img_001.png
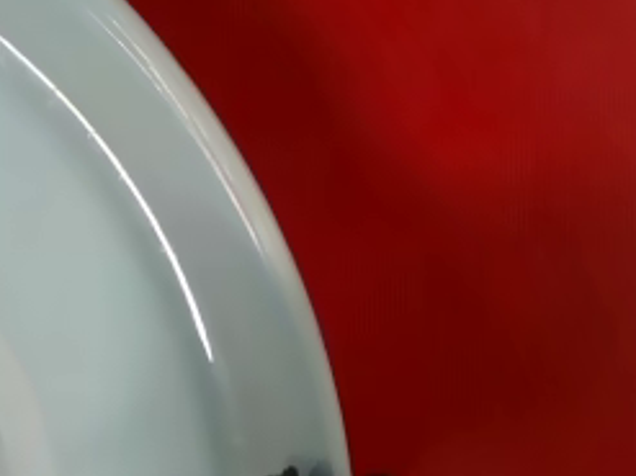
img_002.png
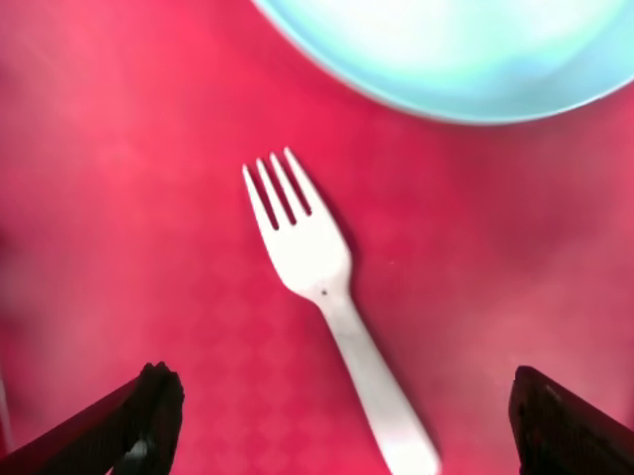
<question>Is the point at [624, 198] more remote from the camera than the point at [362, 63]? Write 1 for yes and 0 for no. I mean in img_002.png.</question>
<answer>1</answer>
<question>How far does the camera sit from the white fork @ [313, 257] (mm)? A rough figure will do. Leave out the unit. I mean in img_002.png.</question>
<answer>158</answer>
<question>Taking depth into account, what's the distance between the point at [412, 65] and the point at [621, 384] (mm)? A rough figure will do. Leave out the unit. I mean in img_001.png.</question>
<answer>49</answer>
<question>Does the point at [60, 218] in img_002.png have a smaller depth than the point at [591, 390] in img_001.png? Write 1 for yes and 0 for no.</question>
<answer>0</answer>
